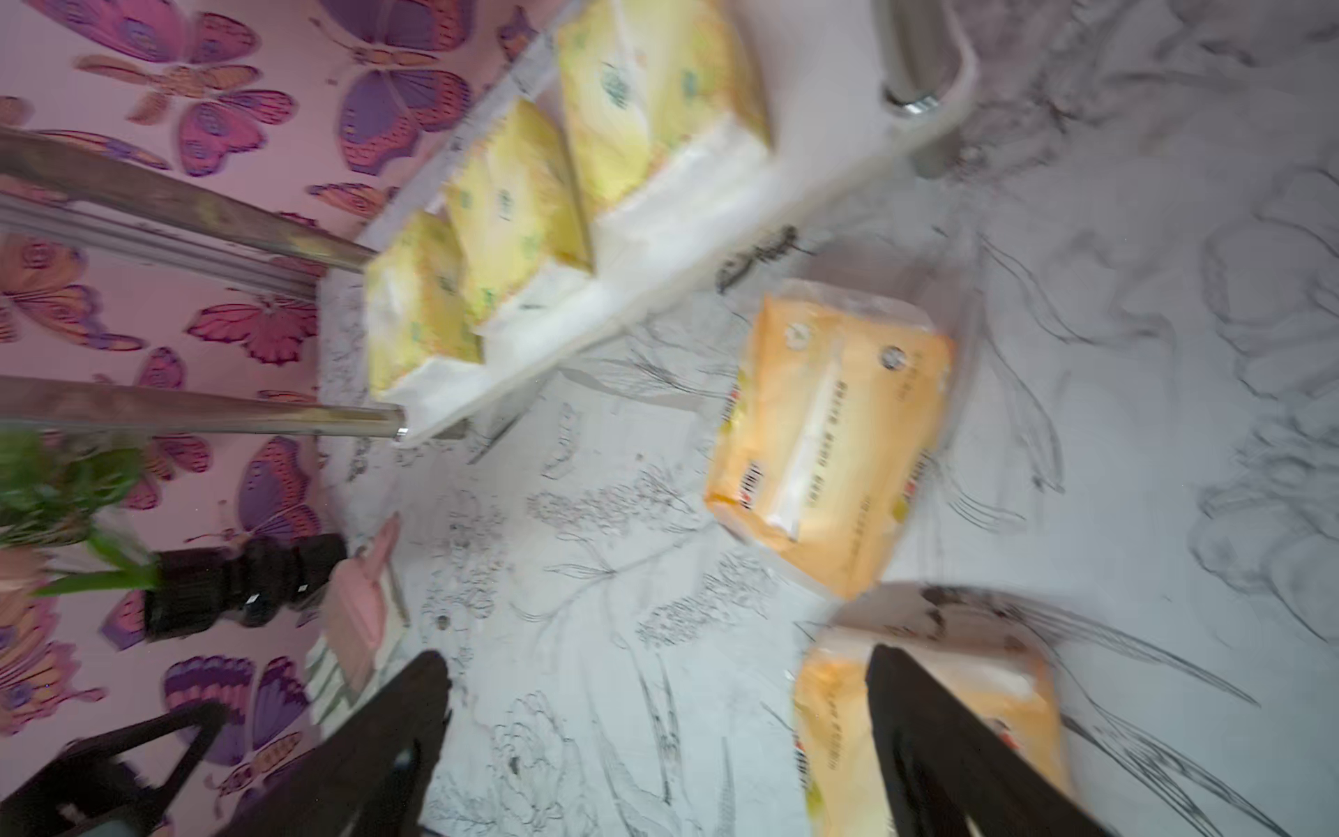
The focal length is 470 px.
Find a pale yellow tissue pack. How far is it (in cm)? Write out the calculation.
Location: (509, 196)
Edges: (492, 128), (534, 310)
Size in pixels = √((534 - 492)² + (310 - 128)²) = 187 px
Actual size ≈ 13.2 cm
Distance = focal length × actual size / size in pixels = 470 × 13.2 / 187 = 33.2 cm
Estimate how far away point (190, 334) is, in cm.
70.8
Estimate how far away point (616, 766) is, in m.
0.352
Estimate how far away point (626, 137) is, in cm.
25.2
